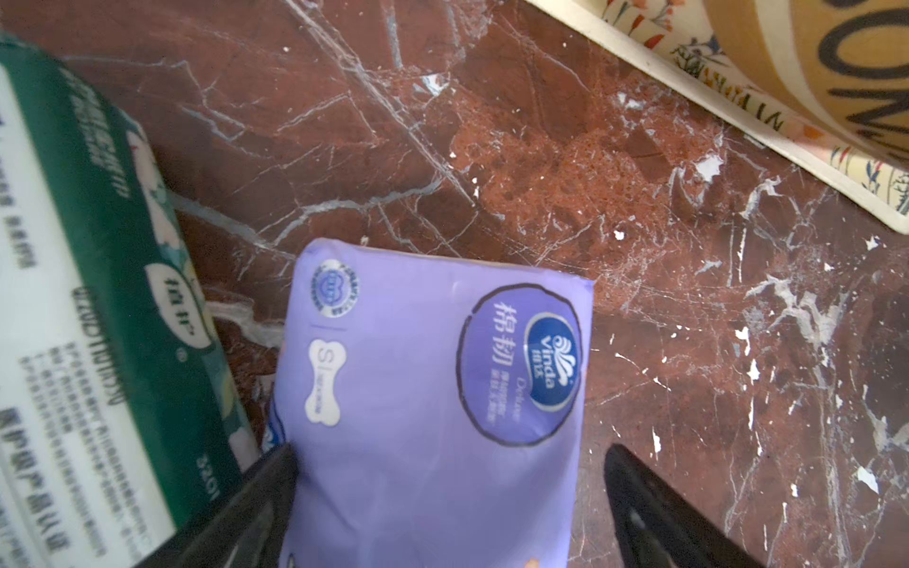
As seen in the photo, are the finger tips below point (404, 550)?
no
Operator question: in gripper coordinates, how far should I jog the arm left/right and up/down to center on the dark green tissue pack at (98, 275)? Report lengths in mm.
left: 88 millimeters and up: 54 millimeters
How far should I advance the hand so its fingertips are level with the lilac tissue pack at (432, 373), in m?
approx. 0.006 meters
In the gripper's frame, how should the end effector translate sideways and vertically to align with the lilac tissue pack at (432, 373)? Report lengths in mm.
left: 6 millimeters and up: 27 millimeters
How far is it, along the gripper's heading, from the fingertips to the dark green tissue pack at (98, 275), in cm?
approx. 0.9 centimeters
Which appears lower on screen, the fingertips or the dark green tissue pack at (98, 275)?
the fingertips
